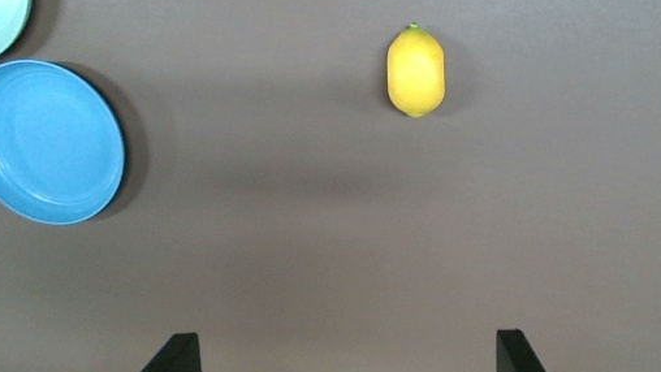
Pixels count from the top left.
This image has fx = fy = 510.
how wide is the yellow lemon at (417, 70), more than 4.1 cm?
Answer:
yes
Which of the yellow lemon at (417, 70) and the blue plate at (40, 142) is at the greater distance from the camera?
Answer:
blue plate
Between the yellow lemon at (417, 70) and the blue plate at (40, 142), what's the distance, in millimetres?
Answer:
472
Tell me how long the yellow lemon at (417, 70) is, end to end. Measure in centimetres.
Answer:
9
